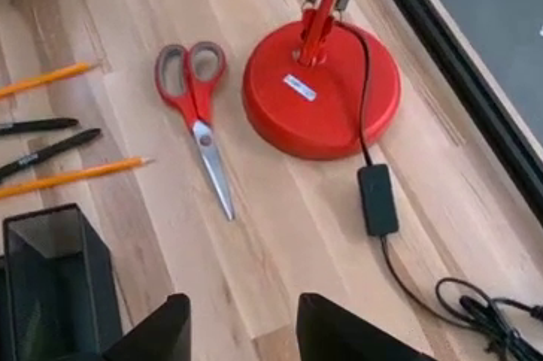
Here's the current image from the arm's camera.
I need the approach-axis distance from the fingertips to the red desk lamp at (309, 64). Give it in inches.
15.1 inches
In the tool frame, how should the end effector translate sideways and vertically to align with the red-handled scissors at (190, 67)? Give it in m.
Left 0.026 metres and up 0.039 metres
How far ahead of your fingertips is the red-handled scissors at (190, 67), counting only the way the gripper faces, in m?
0.403 metres
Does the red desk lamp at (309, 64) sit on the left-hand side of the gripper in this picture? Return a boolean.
False
